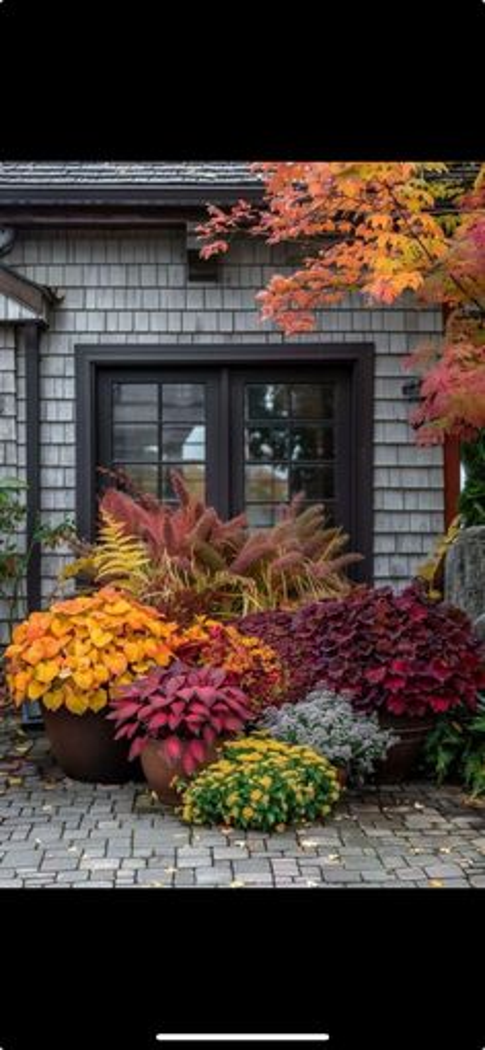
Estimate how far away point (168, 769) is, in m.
5.05
